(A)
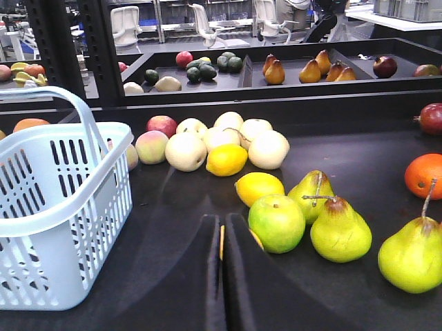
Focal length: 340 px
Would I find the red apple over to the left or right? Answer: right
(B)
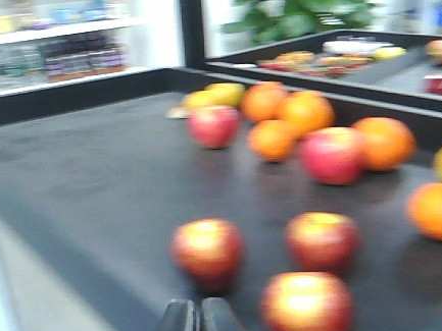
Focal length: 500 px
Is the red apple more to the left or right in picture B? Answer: right
